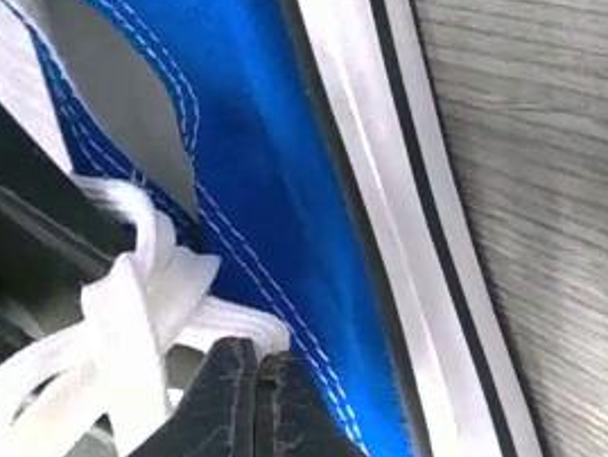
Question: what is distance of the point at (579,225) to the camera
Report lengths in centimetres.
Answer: 16.1 centimetres

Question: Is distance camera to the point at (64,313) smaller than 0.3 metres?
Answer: yes

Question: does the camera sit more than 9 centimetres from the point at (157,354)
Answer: yes

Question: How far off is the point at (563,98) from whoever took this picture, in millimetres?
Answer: 153 millimetres

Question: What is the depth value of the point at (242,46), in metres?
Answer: 0.167 metres

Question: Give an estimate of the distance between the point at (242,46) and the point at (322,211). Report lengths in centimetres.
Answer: 3.1 centimetres

